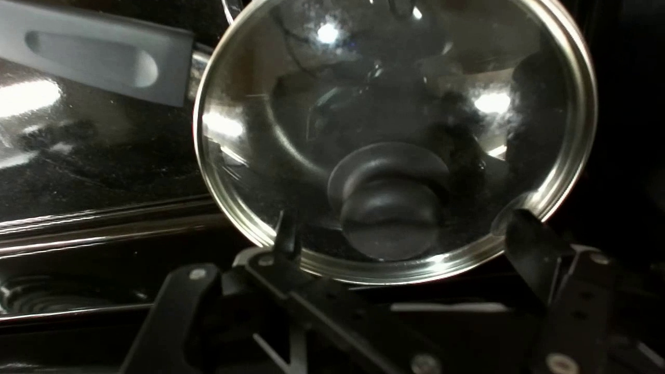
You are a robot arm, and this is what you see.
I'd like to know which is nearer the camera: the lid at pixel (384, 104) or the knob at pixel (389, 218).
The knob.
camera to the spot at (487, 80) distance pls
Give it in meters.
0.180m.
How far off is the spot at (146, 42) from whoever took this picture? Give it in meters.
0.170m.
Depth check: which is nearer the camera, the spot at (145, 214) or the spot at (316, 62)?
The spot at (316, 62).
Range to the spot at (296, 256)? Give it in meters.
0.130m.
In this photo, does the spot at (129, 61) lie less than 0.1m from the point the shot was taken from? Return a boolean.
False
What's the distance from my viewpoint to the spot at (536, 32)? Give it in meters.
0.154m.
